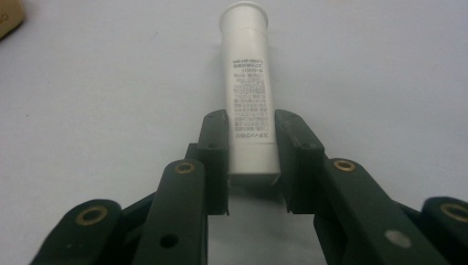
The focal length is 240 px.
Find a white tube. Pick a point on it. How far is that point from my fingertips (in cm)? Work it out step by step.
Where the fingertips would meet: at (252, 146), depth ≈ 11.2 cm
White tube: at (248, 94), depth ≈ 8.9 cm
Ahead = object depth - fingertip depth = 8.9 - 11.2 = -2.3 cm
Right of the fingertips ≈ -0.3 cm
Down from the fingertips ≈ -2.0 cm
Total distance = sqrt(ahead^2 + right^2 + down^2) = sqrt((-2.3)^2 + (-0.3)^2 + (-2.0)^2) = 3.1 cm
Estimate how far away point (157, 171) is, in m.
0.11
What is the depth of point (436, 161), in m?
0.10
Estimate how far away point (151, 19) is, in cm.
15.5
